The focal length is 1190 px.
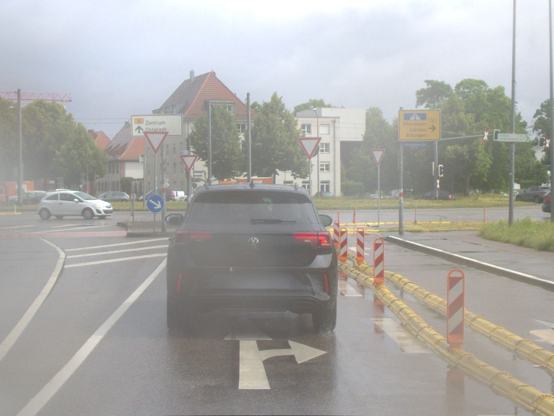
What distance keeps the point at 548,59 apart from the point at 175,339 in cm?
979

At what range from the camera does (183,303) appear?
452 inches

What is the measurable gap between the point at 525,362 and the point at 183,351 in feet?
10.6

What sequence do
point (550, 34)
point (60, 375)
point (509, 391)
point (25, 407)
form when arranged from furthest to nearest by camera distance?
1. point (550, 34)
2. point (60, 375)
3. point (509, 391)
4. point (25, 407)

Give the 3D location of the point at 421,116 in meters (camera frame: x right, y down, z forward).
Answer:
(5.14, -3.22, 42.21)

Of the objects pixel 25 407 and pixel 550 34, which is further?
pixel 550 34

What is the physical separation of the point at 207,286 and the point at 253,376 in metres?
2.23

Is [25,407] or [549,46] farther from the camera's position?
[549,46]

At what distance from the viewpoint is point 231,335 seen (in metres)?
11.7

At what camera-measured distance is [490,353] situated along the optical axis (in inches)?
411

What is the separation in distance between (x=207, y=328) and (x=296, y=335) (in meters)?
0.90

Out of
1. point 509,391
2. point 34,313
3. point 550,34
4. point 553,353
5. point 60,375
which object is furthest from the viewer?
point 550,34

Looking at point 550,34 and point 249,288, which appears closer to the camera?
point 249,288

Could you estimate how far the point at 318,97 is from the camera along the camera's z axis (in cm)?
4245

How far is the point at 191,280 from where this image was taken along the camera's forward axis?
1170 centimetres

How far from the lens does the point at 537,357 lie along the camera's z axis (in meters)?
10.4

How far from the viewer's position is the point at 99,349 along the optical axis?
11130mm

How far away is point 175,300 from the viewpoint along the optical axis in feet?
38.0

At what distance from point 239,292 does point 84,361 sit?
1.85m

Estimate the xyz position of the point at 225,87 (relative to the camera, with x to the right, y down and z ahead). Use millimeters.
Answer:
(-1825, -4262, 42130)

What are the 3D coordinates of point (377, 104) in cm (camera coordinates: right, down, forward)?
(359, -364, 4231)

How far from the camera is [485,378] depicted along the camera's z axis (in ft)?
32.5

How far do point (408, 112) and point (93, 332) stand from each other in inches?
1239
